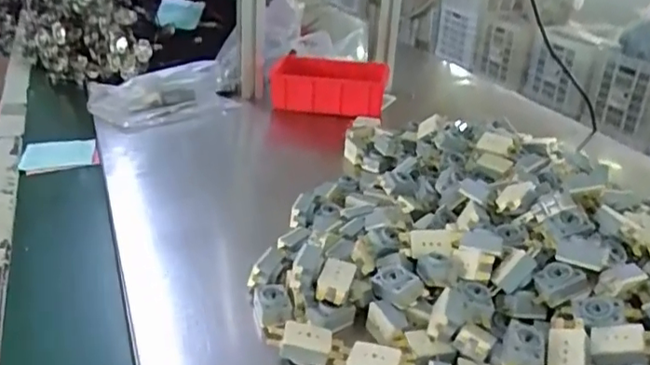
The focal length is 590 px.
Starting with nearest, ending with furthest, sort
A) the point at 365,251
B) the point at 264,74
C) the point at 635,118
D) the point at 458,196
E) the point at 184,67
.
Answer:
the point at 365,251, the point at 458,196, the point at 184,67, the point at 264,74, the point at 635,118

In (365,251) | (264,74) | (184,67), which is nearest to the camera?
(365,251)

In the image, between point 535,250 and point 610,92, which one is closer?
point 535,250

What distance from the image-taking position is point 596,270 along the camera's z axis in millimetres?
502

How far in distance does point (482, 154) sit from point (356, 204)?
19.6cm

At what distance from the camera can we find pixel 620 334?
45.4 cm

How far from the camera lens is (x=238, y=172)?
1115 millimetres

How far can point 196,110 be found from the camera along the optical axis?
1.002m

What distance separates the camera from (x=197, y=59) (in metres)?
1.047

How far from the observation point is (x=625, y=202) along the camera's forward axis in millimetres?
573

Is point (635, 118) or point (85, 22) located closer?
point (85, 22)

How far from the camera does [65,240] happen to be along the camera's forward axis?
3.068 ft

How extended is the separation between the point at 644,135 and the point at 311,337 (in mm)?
2421

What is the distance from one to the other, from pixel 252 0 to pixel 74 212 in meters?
0.500

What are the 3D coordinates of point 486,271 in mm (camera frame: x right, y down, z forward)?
(141, 78, 518)

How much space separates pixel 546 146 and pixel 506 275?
314 millimetres

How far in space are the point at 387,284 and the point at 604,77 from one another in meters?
2.526

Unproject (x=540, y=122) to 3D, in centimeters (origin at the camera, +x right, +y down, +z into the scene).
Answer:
(40.5, -11.3, 111.6)

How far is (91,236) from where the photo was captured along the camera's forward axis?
0.868 meters

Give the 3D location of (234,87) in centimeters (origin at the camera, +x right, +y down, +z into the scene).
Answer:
(-18.0, -18.7, 117.7)

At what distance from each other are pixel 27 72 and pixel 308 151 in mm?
632

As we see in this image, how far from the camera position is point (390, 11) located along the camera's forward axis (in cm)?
115.2

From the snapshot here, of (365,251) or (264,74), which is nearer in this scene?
(365,251)
